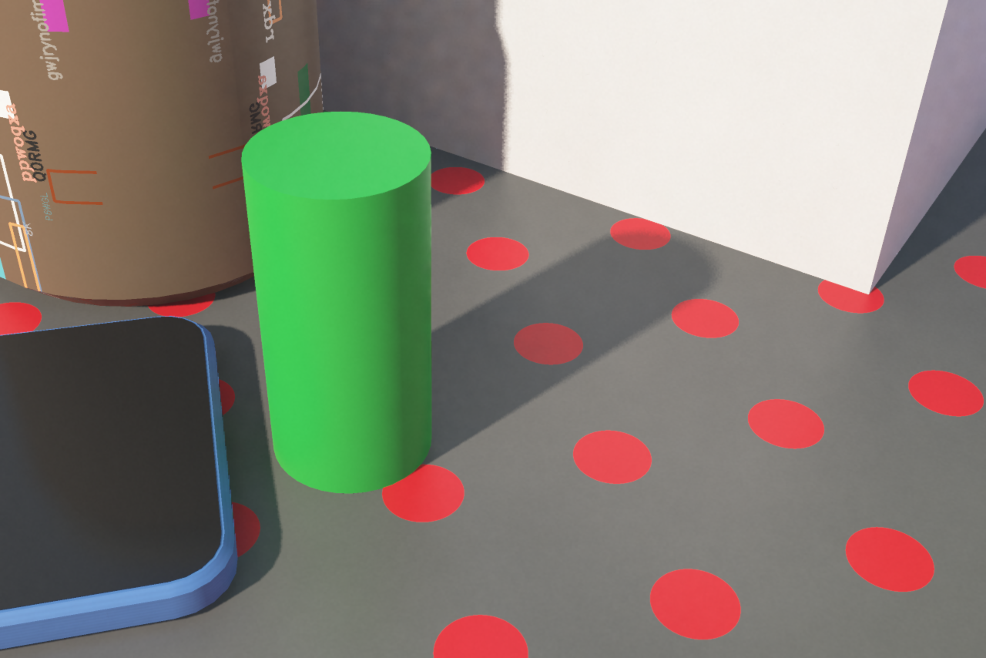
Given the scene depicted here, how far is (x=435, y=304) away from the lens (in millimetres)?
261

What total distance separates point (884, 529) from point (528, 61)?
147 millimetres

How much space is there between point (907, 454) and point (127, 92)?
0.167 metres

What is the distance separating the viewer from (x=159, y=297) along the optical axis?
25.0cm

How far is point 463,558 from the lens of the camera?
199 millimetres

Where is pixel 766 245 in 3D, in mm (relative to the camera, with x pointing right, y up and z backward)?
(66, 20, -278)

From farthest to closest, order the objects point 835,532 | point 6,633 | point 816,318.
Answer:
point 816,318 > point 835,532 > point 6,633

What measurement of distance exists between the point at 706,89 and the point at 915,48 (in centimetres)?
4.8

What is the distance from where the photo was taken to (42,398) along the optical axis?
0.715ft

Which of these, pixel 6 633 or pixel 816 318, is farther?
pixel 816 318

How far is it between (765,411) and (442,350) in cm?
6.9

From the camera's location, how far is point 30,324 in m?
0.250

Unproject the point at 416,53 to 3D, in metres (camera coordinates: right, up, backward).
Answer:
(-0.021, 0.074, -0.310)

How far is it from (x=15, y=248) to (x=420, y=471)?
0.102 metres

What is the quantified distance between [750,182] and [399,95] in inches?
4.10

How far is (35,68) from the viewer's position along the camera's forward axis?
21.7 centimetres

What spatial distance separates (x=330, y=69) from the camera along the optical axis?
0.331 metres

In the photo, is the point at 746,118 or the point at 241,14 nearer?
the point at 241,14

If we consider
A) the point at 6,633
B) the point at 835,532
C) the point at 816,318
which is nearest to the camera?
the point at 6,633

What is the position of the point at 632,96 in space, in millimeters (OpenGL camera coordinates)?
(34, 56, -279)

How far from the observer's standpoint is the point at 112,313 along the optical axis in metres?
0.254

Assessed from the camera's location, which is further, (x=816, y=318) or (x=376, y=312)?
(x=816, y=318)

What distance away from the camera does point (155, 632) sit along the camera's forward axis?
18.5cm
